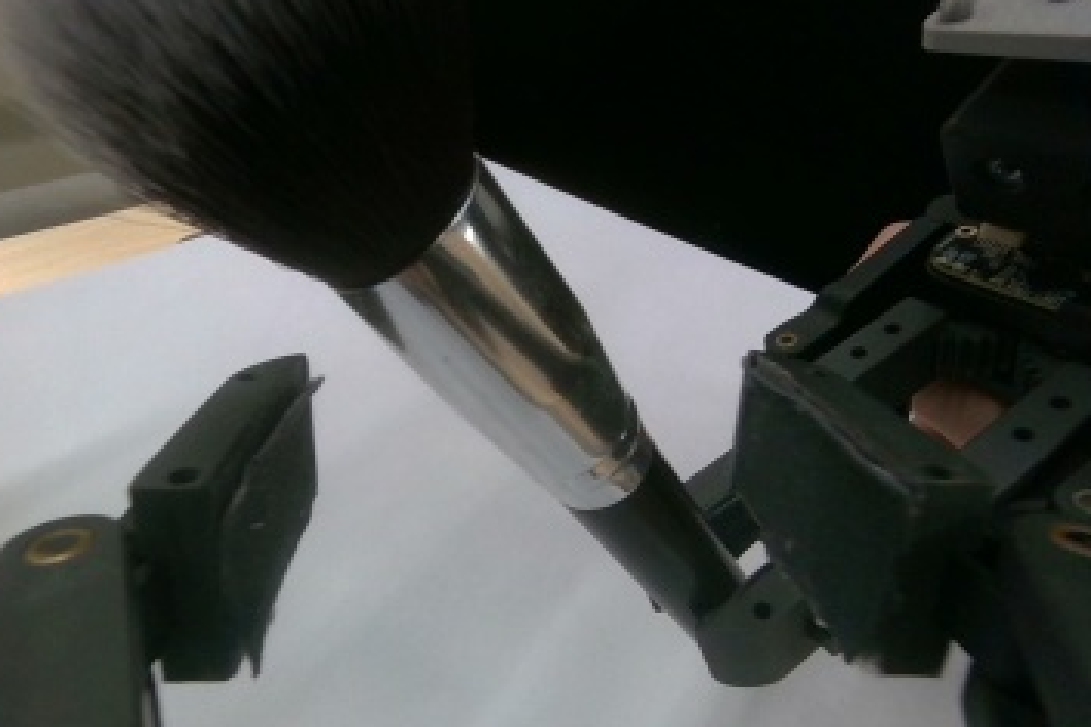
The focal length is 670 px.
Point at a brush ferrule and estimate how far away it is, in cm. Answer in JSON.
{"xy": [477, 314], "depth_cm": 7.2}
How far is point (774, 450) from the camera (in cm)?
9.2
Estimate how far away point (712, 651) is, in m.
0.12
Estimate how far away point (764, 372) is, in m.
0.10
